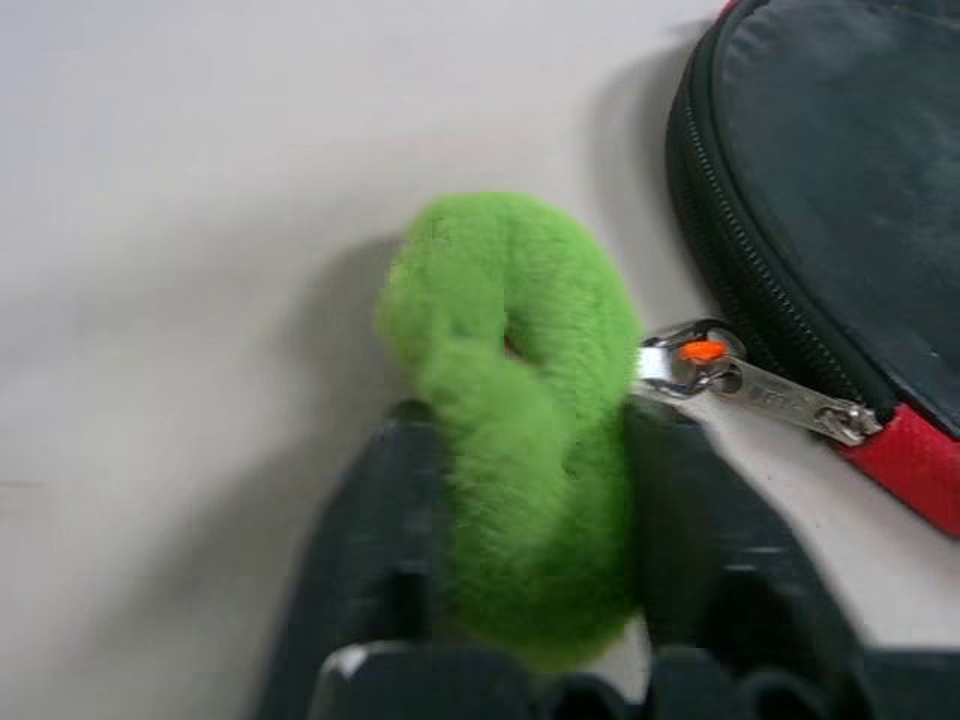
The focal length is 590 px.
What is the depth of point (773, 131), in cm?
14.4
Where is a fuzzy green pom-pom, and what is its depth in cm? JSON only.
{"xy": [495, 266], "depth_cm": 10.6}
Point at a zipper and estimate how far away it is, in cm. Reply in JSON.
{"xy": [791, 338], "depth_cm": 11.5}
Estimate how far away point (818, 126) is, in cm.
14.9
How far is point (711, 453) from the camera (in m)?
0.08
